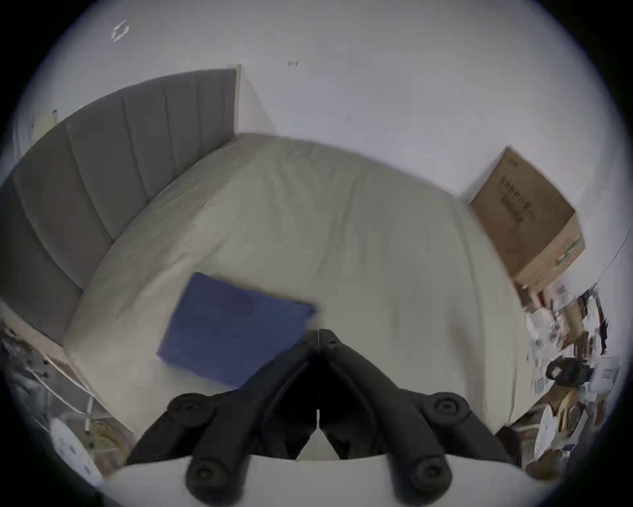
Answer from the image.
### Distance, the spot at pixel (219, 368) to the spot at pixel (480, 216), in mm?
around 1372 mm

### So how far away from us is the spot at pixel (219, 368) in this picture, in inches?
around 8.4 in

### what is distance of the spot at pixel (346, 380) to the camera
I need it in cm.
around 6.4 cm

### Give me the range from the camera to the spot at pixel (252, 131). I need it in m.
around 0.821 m

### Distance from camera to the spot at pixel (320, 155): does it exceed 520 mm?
yes

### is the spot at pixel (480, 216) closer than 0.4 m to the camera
no

